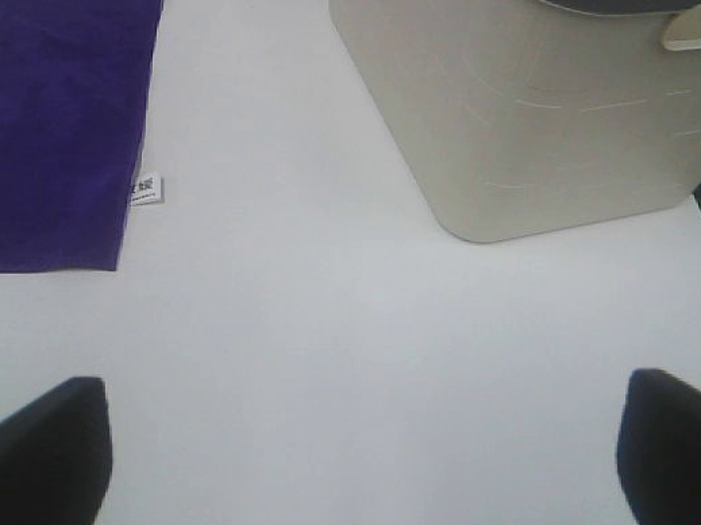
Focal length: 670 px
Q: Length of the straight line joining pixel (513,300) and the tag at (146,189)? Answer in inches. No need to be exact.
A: They're about 10 inches apart.
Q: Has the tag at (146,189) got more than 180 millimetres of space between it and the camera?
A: yes
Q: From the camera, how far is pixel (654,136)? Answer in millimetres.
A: 405 millimetres or so.
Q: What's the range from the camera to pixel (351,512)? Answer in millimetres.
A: 336 millimetres.
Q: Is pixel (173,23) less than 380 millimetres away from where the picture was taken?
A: no
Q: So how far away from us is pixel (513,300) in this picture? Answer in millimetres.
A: 437 millimetres, roughly.
